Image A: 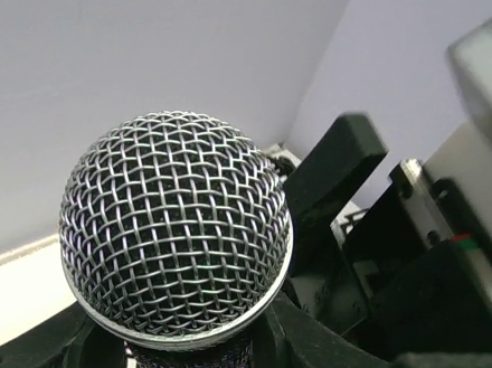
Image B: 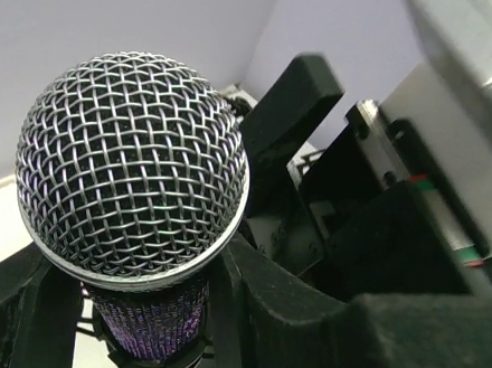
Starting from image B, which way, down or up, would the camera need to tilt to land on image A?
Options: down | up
up
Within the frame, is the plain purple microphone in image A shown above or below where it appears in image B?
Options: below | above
below
